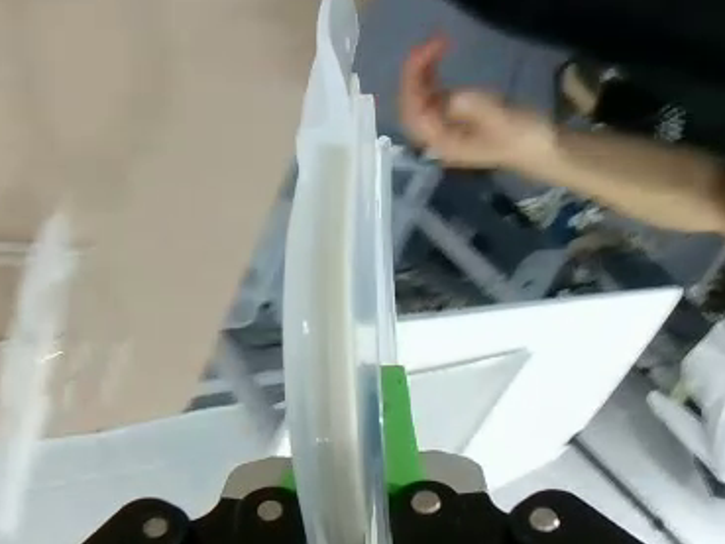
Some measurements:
The depth of the point at (24,258) is 0.48m.
Depth comparison of the point at (4,236) and the point at (720,466): the farther is the point at (720,466).
distance from the point at (558,83) to the point at (4,236) is roughly 2.18m
Going straight from the point at (443,254) to the point at (24,258) covers 1.72m.
The distance from the camera to the point at (219,55) is 0.49m.
The vector from the point at (492,246) to the point at (720,466) has a length of 1.58m.
